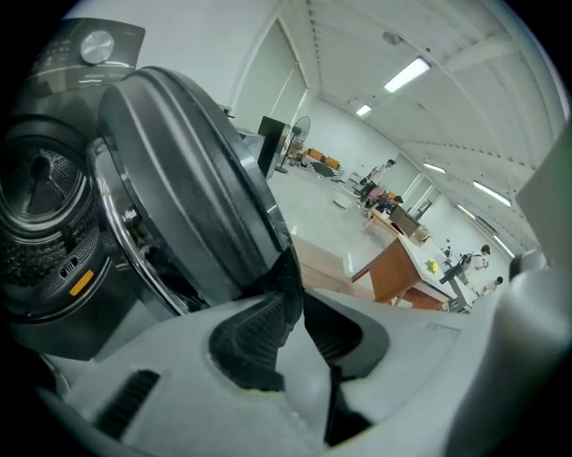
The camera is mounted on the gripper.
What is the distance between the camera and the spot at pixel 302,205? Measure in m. It's about 2.301 meters away.
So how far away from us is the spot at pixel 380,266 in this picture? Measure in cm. The camera is 90.3 centimeters from the spot at pixel 380,266.
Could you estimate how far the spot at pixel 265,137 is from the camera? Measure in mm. Maybe 1954 millimeters.
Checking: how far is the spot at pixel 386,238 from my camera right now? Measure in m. I'd say 3.001 meters.
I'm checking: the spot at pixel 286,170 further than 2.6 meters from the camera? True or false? true
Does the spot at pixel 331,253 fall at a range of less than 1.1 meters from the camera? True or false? false
